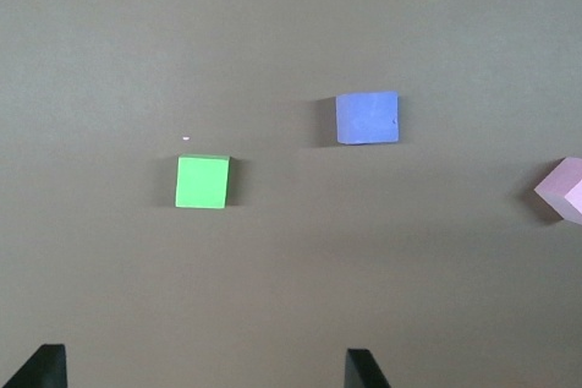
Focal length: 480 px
What's the distance from my viewpoint to the matte purple foam cube located at column 581, row 187? Roughly is fine.

56 centimetres

Teleop here, how wide is the light blue block located at column 367, row 115 so I can set the jaws? Roughly is fine.

7 centimetres

